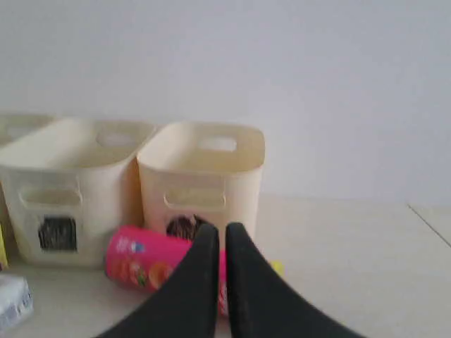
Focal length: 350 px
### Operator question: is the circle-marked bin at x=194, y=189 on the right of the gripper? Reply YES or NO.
NO.

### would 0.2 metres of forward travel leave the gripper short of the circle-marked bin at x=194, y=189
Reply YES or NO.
YES.

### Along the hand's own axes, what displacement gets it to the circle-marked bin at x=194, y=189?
0.033 metres left; 0.121 metres down; 0.289 metres forward.

